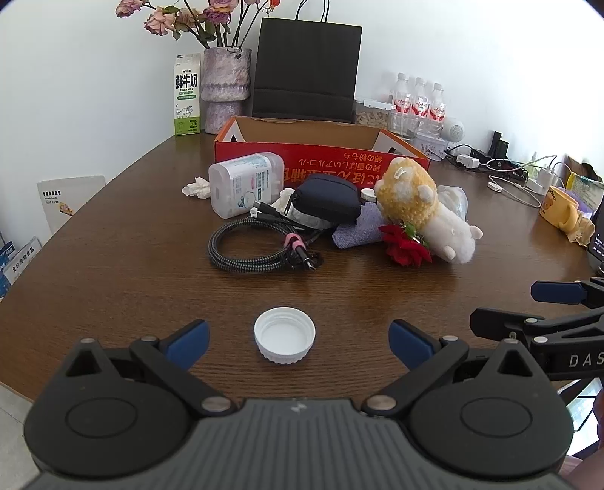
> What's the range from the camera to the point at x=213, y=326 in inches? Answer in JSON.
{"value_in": 7.9}
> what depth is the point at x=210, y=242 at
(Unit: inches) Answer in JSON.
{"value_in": 10.5}
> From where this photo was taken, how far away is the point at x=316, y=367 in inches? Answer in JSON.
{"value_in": 7.2}
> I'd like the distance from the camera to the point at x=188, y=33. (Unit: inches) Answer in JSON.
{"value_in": 23.2}
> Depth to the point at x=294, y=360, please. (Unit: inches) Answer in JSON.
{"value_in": 7.1}
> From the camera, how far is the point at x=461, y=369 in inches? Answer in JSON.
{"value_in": 3.2}
